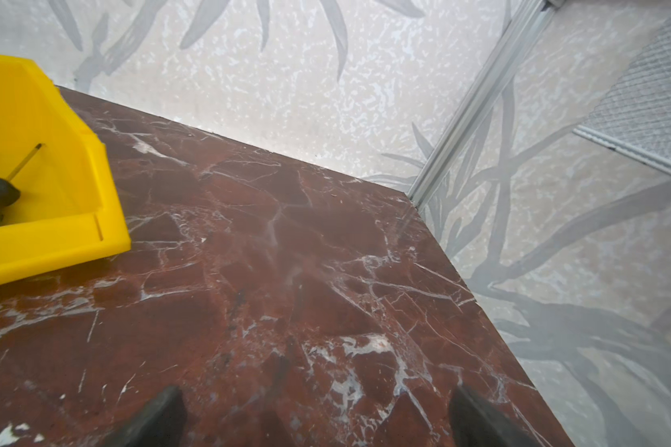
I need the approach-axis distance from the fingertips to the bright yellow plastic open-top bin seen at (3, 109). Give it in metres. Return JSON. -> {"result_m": 0.19}
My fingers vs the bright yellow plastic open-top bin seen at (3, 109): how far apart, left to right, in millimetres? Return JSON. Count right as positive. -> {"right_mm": -270}
